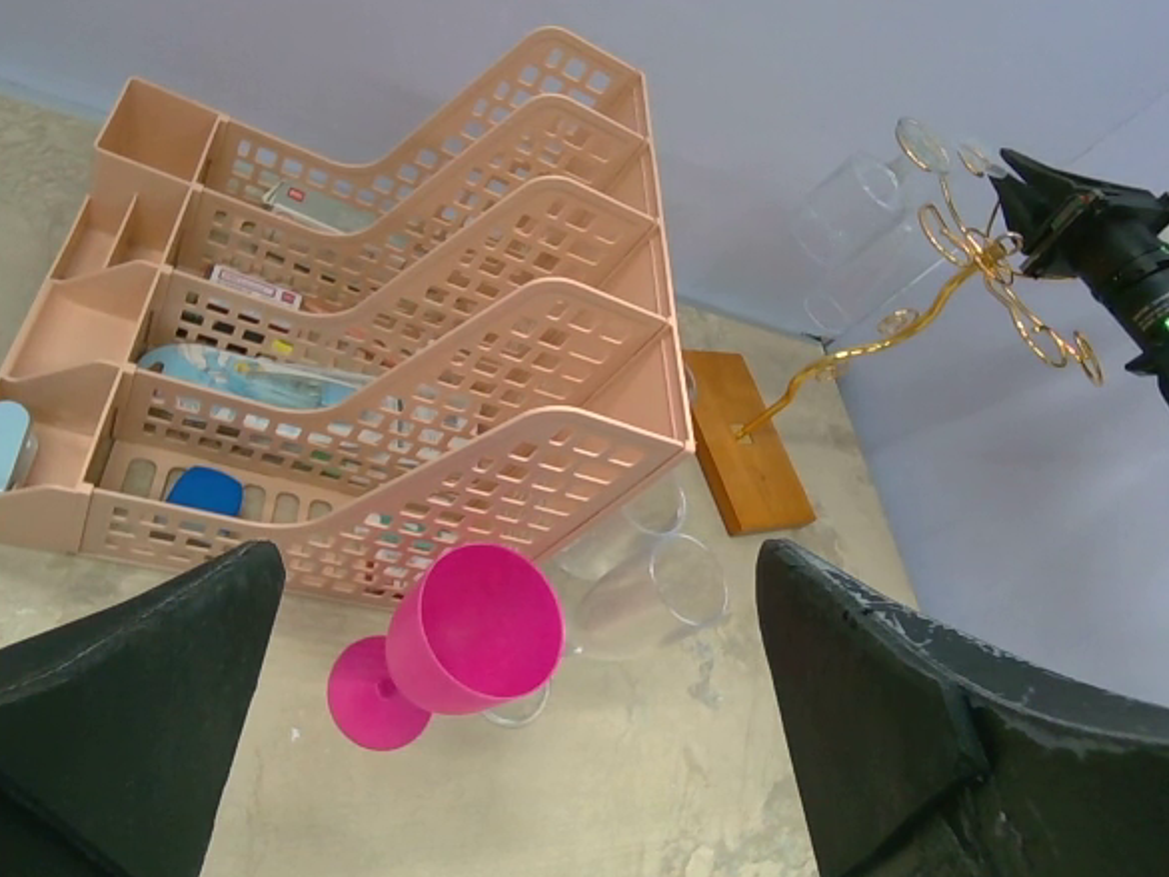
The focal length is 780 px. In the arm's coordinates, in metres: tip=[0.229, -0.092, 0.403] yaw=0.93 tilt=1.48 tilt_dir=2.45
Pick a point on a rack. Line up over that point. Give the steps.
Rack: pixel (490, 280)
Where the gripper would land: (184, 839)
Error right in the picture ≈ 0.077 m
Error up in the picture ≈ 0.306 m
Picture right, in the arm's axes = (cos(yaw), sin(yaw)) = (cos(0.93), sin(0.93)) = (0.598, 0.802)
Picture up, in the arm's axes = (-sin(yaw), cos(yaw)) = (-0.802, 0.598)
Move = error right · picture right + error up · picture up = 0.077 · (0.598, 0.802) + 0.306 · (-0.802, 0.598) = (-0.199, 0.245) m
Goal = tip + move = (0.229, -0.092) + (-0.199, 0.245) = (0.030, 0.153) m
Length of the move = √((-0.199)² + 0.245²) = 0.316 m
Lined up to begin with (within 0.02 m)? 0.316 ≥ 0.02, so no
